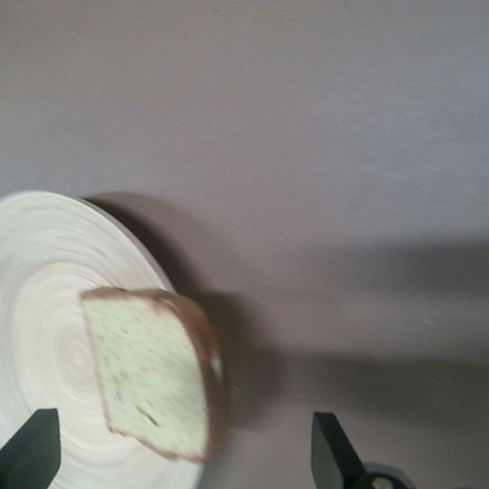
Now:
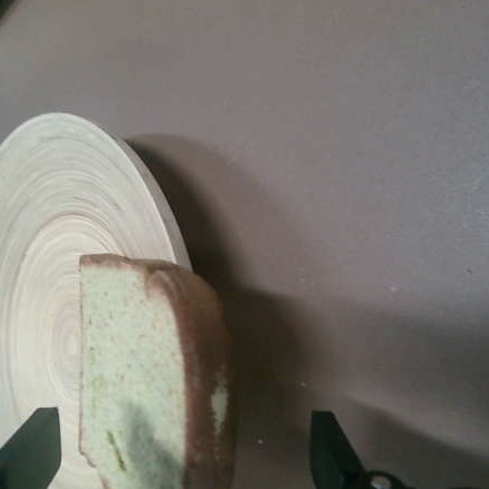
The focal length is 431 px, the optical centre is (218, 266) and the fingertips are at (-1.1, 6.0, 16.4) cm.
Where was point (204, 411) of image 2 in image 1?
[208, 373]
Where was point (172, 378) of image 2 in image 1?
[187, 359]
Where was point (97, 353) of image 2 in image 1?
[114, 359]
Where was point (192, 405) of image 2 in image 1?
[200, 372]
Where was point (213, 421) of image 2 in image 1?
[214, 378]
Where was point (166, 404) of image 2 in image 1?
[186, 375]
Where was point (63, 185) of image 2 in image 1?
[47, 241]
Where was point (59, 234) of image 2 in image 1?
[48, 278]
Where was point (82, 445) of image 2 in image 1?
[112, 425]
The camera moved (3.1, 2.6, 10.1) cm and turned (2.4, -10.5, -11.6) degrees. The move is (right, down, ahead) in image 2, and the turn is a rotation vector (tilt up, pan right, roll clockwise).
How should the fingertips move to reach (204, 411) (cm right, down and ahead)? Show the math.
Same point in image 1: (208, 373)
Lens distortion: small
Corrected for the turn = (208, 373) rotated by (-2.4, 10.5, 11.6) degrees = (264, 397)
Disparity in x = 264 - 204 = 60 px
Pixels from centre = 264 - 218 = 46 px
Depth = (focal length * move right - pixels from centre * move ahead) / disparity = (431 * 3.1 - 46 * 10.1) / 60 = (1336.1 - 464.6) / 60 = 871.5 / 60 = 14.5 cm
Right of the camera = (x - centre x) * depth / focal length = (204 - 218) * 14.5 / 431 = -0.5 cm
Down from the camera = (y - centre y) * depth / focal length = (411 - 266) * 14.5 / 431 = 4.9 cm
From the fingertips = (right, down, depth) - fingertips = (-0.5, 4.9, 14.5) - (-1.1, 6.0, 16.4) = (0.6, -1.1, -1.9) cm
If I closed now, would that point be between the fingertips? maybe
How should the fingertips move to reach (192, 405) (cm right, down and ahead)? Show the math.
Same point in image 1: (200, 372)
Lens distortion: small
Corrected for the turn = (200, 372) rotated by (-2.4, 10.5, 11.6) degrees = (256, 394)
Disparity in x = 256 - 192 = 64 px
Pixels from centre = 256 - 218 = 38 px
Depth = (focal length * move right - pixels from centre * move ahead) / disparity = (431 * 3.1 - 38 * 10.1) / 64 = (1336.1 - 383.8) / 64 = 952.3 / 64 = 14.9 cm
Right of the camera = (x - centre x) * depth / focal length = (192 - 218) * 14.9 / 431 = -0.9 cm
Down from the camera = (y - centre y) * depth / focal length = (405 - 266) * 14.9 / 431 = 4.8 cm
From the fingertips = (right, down, depth) - fingertips = (-0.9, 4.8, 14.9) - (-1.1, 6.0, 16.4) = (0.2, -1.2, -1.5) cm
If I closed now, would that point be between the fingertips? maybe
